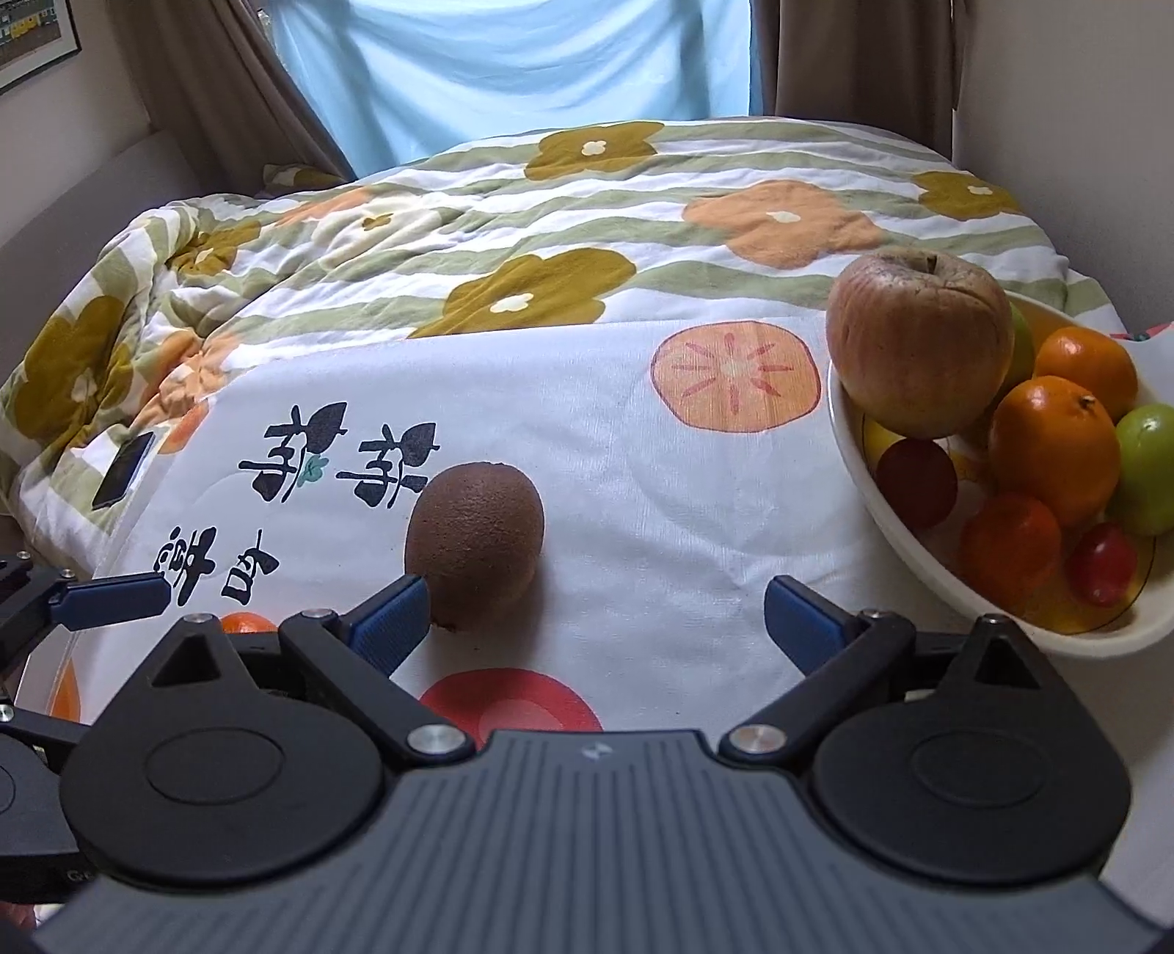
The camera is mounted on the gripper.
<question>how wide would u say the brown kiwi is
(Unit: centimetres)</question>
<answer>4.6 cm.</answer>
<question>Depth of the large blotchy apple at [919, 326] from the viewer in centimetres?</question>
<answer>13.9 cm.</answer>
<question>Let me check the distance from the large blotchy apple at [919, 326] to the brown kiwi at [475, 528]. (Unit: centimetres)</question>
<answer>15.3 cm.</answer>
